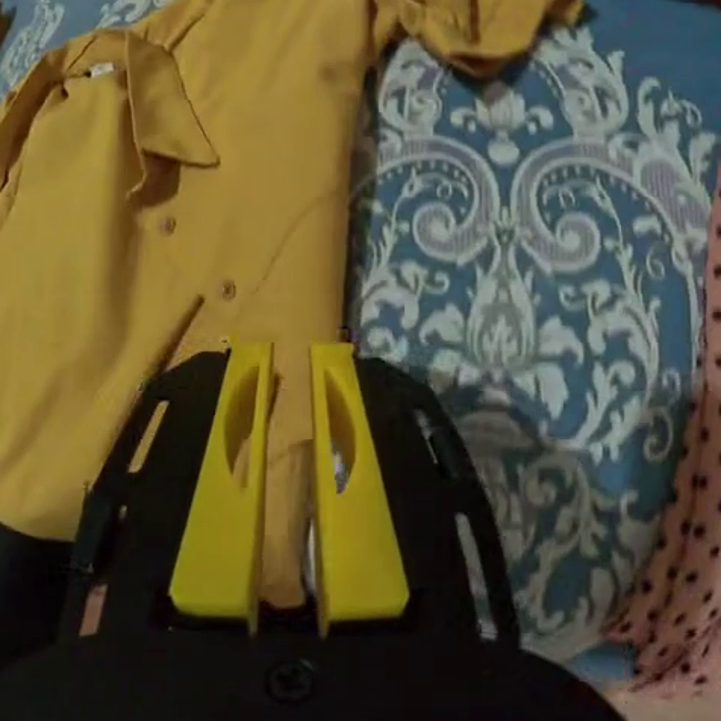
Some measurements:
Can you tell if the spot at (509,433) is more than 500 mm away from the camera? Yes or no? no
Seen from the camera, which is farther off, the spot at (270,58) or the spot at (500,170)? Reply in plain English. That's the spot at (270,58).
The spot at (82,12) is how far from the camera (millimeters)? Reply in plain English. 528 mm.
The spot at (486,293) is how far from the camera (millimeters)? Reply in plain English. It's roughly 299 mm from the lens.
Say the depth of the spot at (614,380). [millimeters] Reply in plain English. Its depth is about 268 mm.
